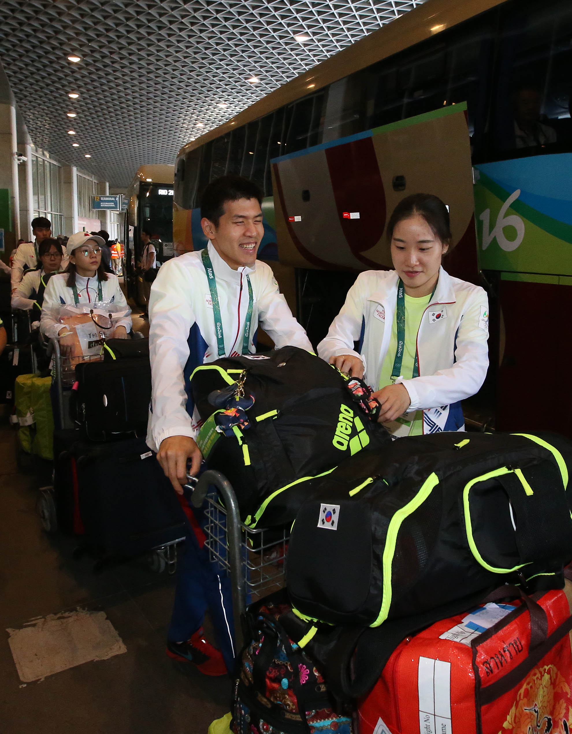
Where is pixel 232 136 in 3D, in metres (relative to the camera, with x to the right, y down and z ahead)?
(-0.72, -3.09, 7.89)

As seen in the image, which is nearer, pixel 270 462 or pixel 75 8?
pixel 270 462

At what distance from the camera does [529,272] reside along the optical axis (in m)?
3.60

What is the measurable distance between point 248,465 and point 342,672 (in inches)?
20.2

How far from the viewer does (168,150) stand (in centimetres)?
2722

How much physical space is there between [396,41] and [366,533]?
4.39 meters

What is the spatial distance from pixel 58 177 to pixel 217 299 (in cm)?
3441

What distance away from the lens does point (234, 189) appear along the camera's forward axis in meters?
2.20

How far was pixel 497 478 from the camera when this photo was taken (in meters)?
1.32

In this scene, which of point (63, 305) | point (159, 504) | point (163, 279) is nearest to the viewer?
point (163, 279)

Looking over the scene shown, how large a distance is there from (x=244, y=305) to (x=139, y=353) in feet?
4.72

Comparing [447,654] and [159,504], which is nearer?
[447,654]

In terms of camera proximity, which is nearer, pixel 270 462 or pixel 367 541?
pixel 367 541

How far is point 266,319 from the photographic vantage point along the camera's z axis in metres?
2.39

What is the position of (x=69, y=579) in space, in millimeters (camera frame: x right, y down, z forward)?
(-1177, 1155, 3197)

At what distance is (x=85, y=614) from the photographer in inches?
115

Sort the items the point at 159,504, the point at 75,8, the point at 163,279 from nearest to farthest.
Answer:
the point at 163,279 < the point at 159,504 < the point at 75,8

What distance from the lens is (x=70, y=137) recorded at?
78.1ft

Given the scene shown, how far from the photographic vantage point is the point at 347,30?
452 inches

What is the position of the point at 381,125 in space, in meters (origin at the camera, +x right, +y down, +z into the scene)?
(0.77, -1.94, 4.73)

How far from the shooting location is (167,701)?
2354mm

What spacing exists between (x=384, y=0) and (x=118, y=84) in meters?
8.43

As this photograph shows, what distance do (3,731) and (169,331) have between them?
1.61 m
